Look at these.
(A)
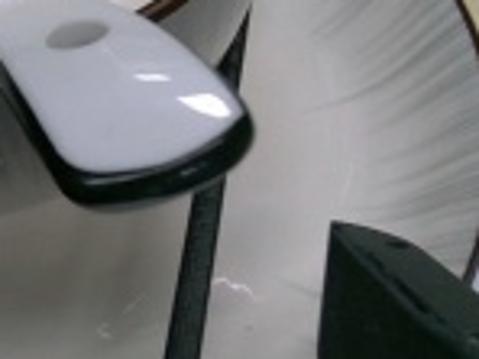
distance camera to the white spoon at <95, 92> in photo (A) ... 0.06 m
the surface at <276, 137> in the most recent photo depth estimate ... 0.16 m
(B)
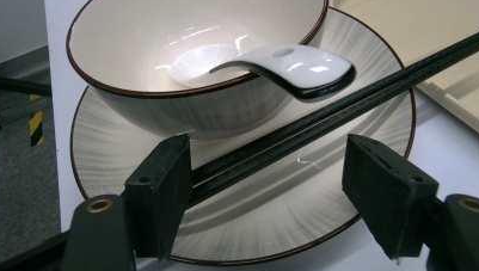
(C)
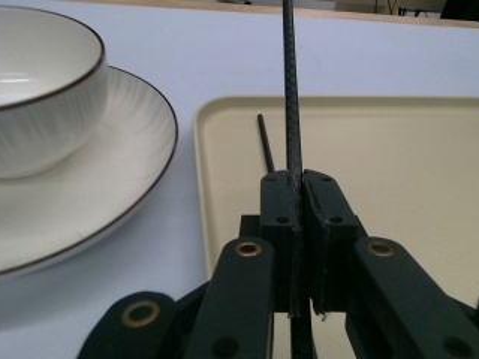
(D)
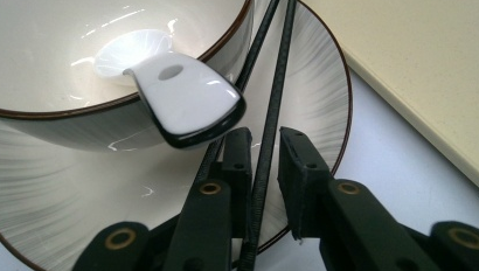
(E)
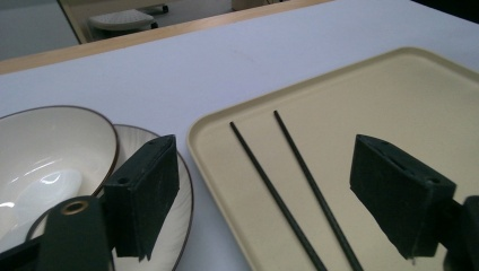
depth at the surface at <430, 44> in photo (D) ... 0.16 m
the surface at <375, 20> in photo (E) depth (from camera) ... 0.46 m
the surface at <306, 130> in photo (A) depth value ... 0.16 m
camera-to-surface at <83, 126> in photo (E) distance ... 0.18 m
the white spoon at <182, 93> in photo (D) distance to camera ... 0.05 m
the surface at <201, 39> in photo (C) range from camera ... 0.36 m
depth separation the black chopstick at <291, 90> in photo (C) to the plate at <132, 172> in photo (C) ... 0.08 m
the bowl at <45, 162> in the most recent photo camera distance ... 0.19 m
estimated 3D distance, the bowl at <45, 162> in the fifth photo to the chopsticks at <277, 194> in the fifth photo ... 0.19 m
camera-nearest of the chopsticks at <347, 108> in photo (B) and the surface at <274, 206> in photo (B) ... the chopsticks at <347, 108> in photo (B)
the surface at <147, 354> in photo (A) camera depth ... 0.13 m
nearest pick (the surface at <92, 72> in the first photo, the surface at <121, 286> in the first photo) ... the surface at <92, 72> in the first photo
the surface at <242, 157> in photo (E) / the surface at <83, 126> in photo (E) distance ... 0.14 m
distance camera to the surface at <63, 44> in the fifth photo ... 1.16 m
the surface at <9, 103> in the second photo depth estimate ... 1.25 m
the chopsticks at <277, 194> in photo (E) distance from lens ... 0.21 m
